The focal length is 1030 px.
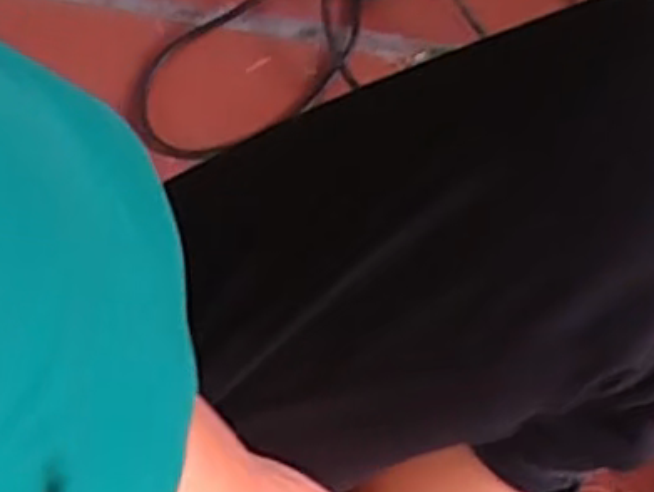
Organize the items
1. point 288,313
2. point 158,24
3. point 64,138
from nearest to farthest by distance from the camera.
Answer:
1. point 64,138
2. point 288,313
3. point 158,24

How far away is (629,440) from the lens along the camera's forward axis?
13.07 inches

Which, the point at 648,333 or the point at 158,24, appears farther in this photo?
the point at 158,24

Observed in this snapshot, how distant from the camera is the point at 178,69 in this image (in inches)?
30.77

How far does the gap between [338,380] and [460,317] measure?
0.047 meters

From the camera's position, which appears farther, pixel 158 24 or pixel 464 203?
pixel 158 24

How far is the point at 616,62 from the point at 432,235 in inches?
3.10

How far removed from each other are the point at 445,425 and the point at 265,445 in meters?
0.063

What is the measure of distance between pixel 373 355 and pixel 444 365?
2.2cm

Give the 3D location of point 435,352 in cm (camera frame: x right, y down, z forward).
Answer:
(3.4, 3.3, 31.8)

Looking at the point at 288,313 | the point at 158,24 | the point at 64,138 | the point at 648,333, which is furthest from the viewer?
the point at 158,24

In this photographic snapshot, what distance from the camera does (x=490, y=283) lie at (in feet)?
1.003

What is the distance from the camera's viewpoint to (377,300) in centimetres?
31.7

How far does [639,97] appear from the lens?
306 millimetres

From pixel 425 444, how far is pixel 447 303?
0.186 feet

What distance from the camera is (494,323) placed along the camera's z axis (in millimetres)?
309

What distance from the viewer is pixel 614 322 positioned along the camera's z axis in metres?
0.296

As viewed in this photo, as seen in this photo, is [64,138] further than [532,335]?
No

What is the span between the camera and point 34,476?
0.700 feet

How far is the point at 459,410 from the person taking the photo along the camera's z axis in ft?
1.074

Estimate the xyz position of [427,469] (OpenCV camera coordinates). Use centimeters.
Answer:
(3.7, 8.1, 37.3)

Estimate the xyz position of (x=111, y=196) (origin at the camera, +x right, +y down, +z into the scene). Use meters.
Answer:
(-0.051, -0.012, 0.247)

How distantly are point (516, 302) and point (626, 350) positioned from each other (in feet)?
0.115
